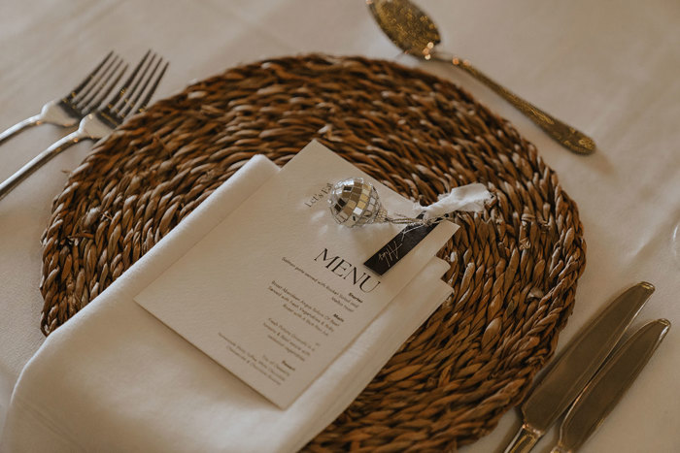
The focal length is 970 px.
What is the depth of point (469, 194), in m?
0.589
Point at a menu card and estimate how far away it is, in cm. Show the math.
Position in the image: (286, 278)
Edge pixels: (189, 339), (408, 200)
Size in pixels = sqrt((408 - 189)**2 + (339 - 200)**2) = 259 px
True size ~ 15.0 cm
Distance from the camera = focal length * true size / size in pixels = 970 * 15.0 / 259 = 56.2 cm
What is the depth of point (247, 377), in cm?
52.7
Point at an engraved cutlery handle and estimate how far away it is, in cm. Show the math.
Position in the image: (528, 110)
Edge pixels: (435, 51), (593, 152)
Size in pixels = sqrt((593 - 435)**2 + (152 - 51)**2) = 188 px
True size ~ 13.3 cm
Distance from the camera = focal length * true size / size in pixels = 970 * 13.3 / 188 = 68.6 cm
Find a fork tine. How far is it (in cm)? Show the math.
Position in the image: (126, 83)
Edge pixels: (108, 110), (150, 48)
Size in pixels = sqrt((150 - 108)**2 + (110 - 48)**2) = 75 px
True size ~ 5.1 cm
Distance from the camera = focal length * true size / size in pixels = 970 * 5.1 / 75 = 66.0 cm
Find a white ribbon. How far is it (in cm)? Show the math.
Position in the image: (459, 201)
Edge pixels: (424, 211), (490, 192)
Size in pixels = sqrt((490 - 424)**2 + (211 - 192)**2) = 69 px
True size ~ 4.2 cm
Distance from the camera = focal length * true size / size in pixels = 970 * 4.2 / 69 = 59.0 cm
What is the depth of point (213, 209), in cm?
58.1
